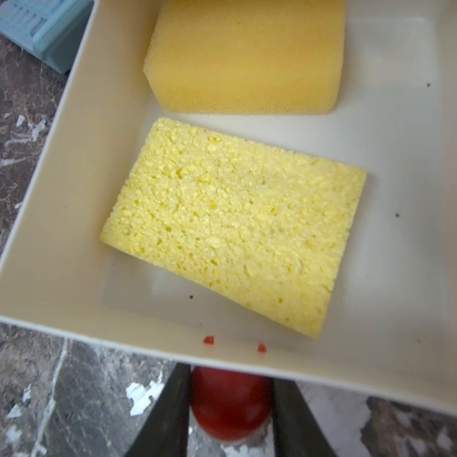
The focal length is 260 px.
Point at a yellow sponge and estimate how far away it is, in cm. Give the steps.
Location: (239, 56)
Edges: (146, 57), (342, 57)
Apparent size = 342 − 146 = 196 px
Actual size ≈ 11.2 cm
Depth = focal length × actual size ÷ apparent size = 260 × 11.2 ÷ 196 = 14.9 cm
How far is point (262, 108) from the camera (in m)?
0.159
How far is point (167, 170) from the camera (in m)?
0.152
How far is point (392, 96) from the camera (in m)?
0.154
